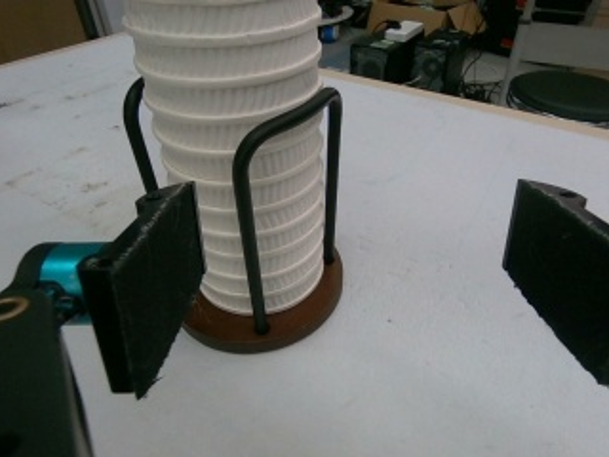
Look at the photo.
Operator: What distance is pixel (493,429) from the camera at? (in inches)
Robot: Approximately 7.4 inches.
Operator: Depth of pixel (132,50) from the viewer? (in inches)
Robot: I'd estimate 25.9 inches.
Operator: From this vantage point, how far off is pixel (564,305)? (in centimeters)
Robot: Roughly 8.6 centimeters from the viewpoint.
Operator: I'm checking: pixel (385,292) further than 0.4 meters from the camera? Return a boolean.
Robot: false
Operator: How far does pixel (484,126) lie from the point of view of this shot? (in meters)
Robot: Pixel (484,126) sits about 0.426 meters away.
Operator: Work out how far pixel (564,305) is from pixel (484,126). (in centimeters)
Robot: ~38.5 centimeters
